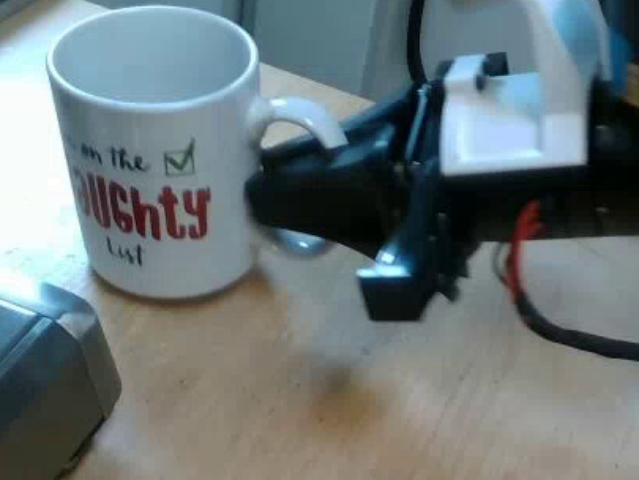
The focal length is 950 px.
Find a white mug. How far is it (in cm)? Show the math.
Position in the image: (153, 155)
Edges: (58, 41), (256, 235)
Apparent size = √((256 - 58)² + (235 - 41)²) = 277 px
Actual size ≈ 10.8 cm
Distance from the camera = focal length · actual size / apparent size = 950 · 10.8 / 277 = 37.0 cm
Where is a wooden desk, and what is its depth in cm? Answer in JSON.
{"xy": [366, 469], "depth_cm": 37.8}
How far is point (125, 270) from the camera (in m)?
0.410
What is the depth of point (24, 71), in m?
0.543
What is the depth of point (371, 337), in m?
0.436
